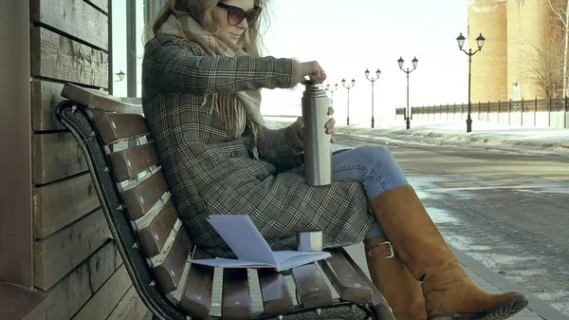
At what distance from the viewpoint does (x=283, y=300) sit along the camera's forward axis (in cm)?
265

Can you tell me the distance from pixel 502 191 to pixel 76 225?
10.9m

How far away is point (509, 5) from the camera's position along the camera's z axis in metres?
61.7

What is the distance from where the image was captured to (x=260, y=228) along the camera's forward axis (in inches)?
134

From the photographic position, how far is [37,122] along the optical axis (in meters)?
2.62

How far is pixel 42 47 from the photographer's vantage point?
2641mm

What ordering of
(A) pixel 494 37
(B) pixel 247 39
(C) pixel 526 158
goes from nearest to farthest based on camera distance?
(B) pixel 247 39, (C) pixel 526 158, (A) pixel 494 37

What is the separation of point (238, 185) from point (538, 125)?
4461 cm

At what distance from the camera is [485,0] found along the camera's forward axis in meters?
66.9

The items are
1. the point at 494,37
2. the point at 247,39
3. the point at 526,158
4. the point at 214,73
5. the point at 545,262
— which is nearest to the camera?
the point at 214,73

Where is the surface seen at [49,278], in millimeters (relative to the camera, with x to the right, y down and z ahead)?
(-692, 349, 2645)

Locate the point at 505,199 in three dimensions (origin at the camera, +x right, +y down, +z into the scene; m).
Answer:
(2.97, 0.53, 12.05)

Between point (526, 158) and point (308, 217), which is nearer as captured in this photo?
point (308, 217)

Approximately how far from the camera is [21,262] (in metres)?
2.56

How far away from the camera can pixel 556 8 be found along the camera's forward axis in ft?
180

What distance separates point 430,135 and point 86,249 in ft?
134

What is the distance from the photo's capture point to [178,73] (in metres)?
3.29

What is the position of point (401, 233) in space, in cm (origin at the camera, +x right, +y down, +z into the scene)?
(43, 27, 331)

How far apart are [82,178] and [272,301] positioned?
1007 millimetres

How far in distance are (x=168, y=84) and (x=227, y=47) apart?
55cm

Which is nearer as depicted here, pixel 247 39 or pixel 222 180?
pixel 222 180

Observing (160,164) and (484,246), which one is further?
(484,246)

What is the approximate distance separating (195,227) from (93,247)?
39 cm
